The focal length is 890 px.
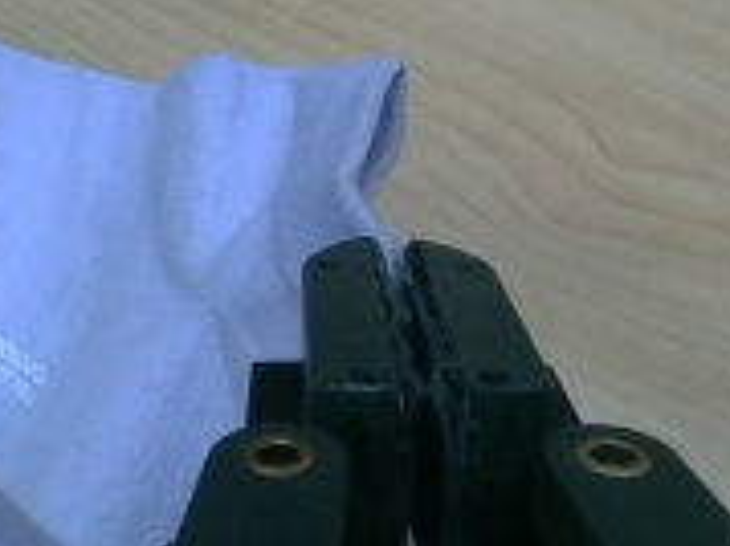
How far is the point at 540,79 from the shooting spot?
254 mm

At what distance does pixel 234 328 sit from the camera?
0.132 meters

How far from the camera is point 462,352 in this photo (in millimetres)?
83

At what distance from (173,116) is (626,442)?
0.110 metres

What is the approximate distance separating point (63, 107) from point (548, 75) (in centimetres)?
14.0

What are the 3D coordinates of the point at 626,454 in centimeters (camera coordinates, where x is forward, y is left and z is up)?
(7.4, -2.1, -1.5)

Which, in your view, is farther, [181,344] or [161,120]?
[161,120]

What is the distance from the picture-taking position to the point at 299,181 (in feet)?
0.466

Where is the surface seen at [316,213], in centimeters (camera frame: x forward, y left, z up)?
(13.4, 0.8, 0.9)

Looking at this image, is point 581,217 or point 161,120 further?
point 581,217

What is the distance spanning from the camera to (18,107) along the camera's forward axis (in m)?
0.177

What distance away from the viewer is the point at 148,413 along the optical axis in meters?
0.133

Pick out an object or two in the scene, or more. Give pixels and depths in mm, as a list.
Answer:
- sock (42, 299): 162 mm

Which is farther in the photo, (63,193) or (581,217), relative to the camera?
(581,217)

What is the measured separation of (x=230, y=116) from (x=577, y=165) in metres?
0.118

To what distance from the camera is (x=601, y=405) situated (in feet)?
0.669

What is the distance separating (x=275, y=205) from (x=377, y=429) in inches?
2.80

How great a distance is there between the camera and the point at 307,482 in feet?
0.219
